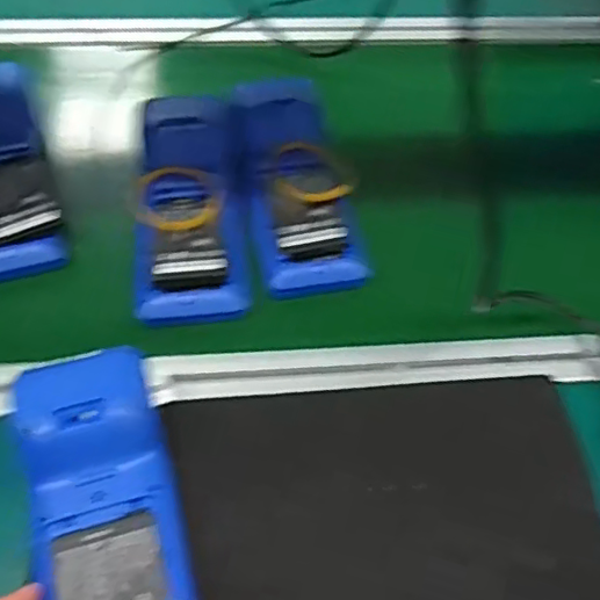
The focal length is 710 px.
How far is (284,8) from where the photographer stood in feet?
2.761

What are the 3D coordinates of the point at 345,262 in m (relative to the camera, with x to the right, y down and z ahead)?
(0.037, -0.028, 0.554)

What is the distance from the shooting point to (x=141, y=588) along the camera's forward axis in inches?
15.20

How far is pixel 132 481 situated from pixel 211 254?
188mm

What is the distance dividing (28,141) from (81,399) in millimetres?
320

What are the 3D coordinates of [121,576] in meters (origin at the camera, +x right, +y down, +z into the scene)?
(-0.098, 0.153, 0.390)

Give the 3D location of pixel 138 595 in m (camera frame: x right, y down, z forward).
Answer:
(-0.087, 0.161, 0.383)

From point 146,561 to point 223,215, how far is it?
29.6cm

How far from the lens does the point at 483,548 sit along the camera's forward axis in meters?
0.470

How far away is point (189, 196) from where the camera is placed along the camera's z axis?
59.9 cm

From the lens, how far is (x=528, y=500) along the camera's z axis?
0.467m

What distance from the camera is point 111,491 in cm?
41.6

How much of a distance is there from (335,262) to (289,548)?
21.6cm

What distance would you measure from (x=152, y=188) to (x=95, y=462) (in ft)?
0.840

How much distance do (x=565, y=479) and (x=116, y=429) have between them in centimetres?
29.3

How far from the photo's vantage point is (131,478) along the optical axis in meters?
0.420

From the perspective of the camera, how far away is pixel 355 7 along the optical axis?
2.843 feet

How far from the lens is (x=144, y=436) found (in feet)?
1.401
